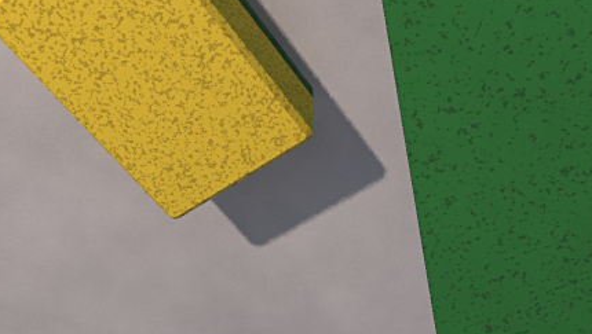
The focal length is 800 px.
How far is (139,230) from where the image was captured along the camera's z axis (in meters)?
0.310

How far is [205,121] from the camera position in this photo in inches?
9.70

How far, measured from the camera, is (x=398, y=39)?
26.7 cm

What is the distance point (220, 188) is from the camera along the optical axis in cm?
25.9

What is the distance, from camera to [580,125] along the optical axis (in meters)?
0.282

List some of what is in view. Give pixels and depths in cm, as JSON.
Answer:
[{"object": "sponge", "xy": [154, 50], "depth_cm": 23.4}]

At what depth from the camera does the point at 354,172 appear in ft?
0.964
